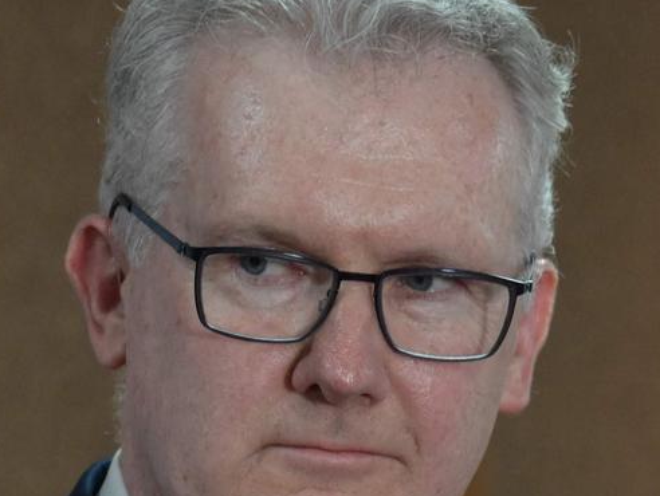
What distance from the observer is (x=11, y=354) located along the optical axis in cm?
590

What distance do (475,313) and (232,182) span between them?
276mm

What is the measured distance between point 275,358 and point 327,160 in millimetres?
174

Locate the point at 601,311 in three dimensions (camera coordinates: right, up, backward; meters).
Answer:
(0.50, -0.12, -6.29)

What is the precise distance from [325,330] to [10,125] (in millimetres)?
3067

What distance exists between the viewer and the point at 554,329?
6285 millimetres

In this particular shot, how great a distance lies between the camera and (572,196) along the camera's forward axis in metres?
6.26

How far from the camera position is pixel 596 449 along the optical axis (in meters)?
6.33

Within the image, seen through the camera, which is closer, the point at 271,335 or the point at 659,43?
the point at 271,335

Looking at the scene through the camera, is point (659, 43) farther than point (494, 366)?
Yes

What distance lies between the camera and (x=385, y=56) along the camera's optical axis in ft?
9.88

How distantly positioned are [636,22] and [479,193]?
320 cm

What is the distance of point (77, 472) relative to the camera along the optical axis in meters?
6.00

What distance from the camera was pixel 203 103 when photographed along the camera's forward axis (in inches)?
121

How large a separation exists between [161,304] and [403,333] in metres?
0.25

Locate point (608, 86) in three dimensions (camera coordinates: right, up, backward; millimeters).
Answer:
(502, 291, -6212)

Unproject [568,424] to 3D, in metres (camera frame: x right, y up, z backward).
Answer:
(0.44, -0.32, -6.34)

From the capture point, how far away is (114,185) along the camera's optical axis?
332 cm

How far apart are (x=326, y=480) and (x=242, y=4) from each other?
1.57 feet

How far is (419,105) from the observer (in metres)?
3.00

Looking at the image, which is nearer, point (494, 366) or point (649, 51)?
point (494, 366)
